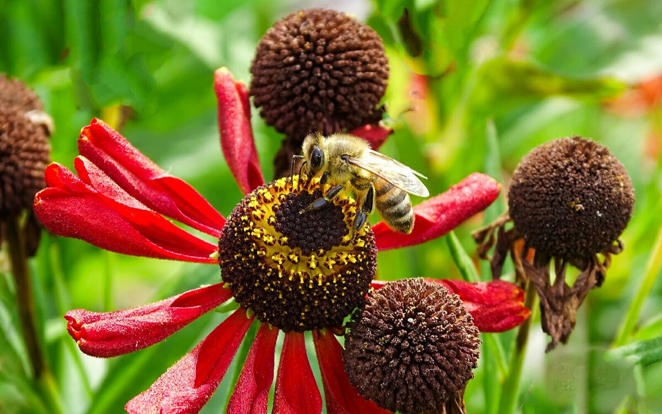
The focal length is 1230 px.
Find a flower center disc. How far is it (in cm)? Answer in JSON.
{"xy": [297, 256], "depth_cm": 11.7}
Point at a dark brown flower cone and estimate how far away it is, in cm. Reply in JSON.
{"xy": [560, 225], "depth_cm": 11.9}
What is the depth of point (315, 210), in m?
0.120
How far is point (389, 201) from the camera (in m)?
0.124
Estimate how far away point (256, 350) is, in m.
0.120
